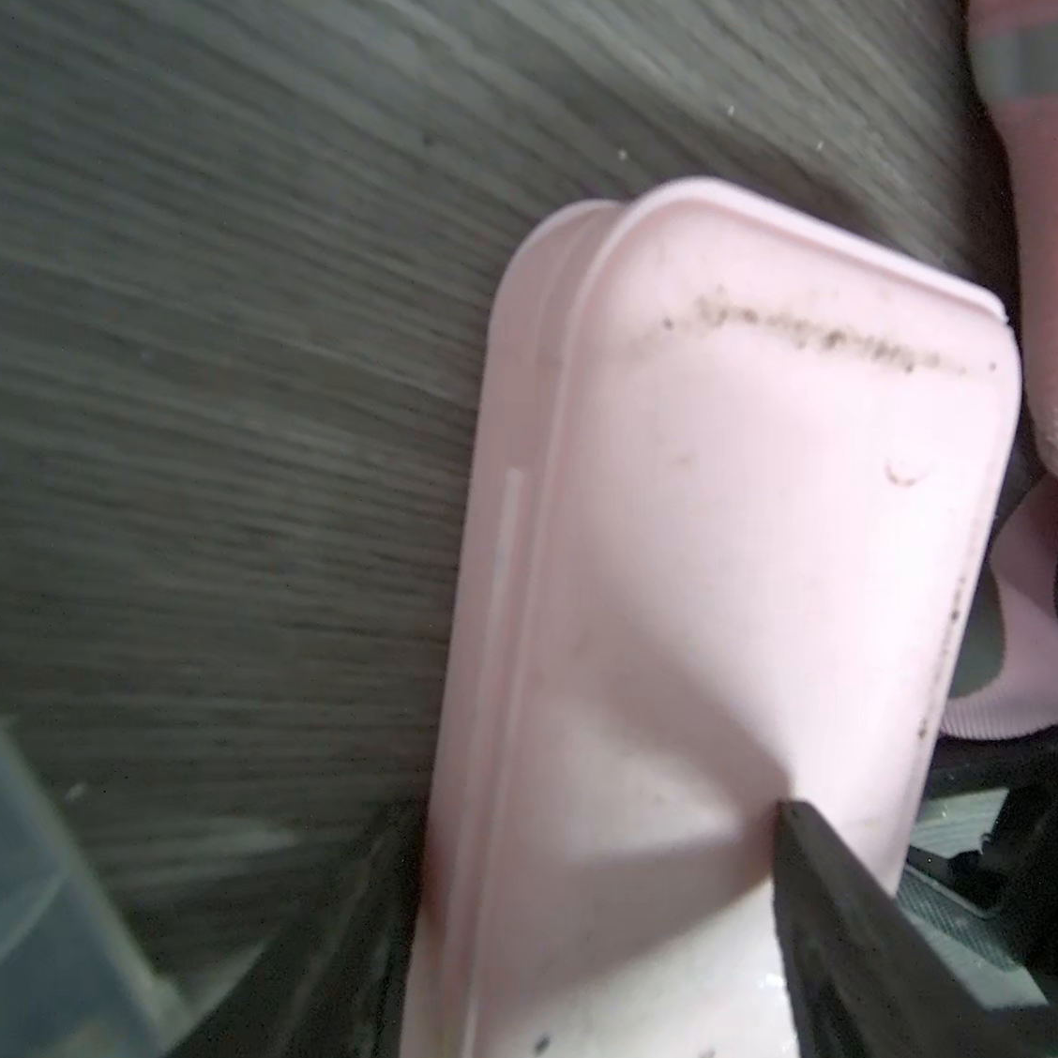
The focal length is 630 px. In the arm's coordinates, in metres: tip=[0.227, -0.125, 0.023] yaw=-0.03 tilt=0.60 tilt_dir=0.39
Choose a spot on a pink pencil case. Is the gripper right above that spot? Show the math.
Pink pencil case: at (755, 389)
Going straight down, the gripper lands at: (577, 852)
Error right in the picture ≈ 0.016 m
Error up in the picture ≈ 0.065 m
Picture right, in the arm's axes = (cos(yaw), sin(yaw)) = (cos(-0.03), sin(-0.03)) = (1.000, -0.030)
Picture up, in the arm's axes = (-sin(yaw), cos(yaw)) = (0.030, 1.000)
Move = error right · picture right + error up · picture up = 0.016 · (1.000, -0.030) + 0.065 · (0.030, 1.000) = (0.018, 0.065) m
Goal = tip + move = (0.227, -0.125) + (0.018, 0.065) = (0.245, -0.060) m
Length of the move = √(0.018² + 0.065²) = 0.067 m
Lined up (within 0.02 m)? 0.067 ≥ 0.02, so no
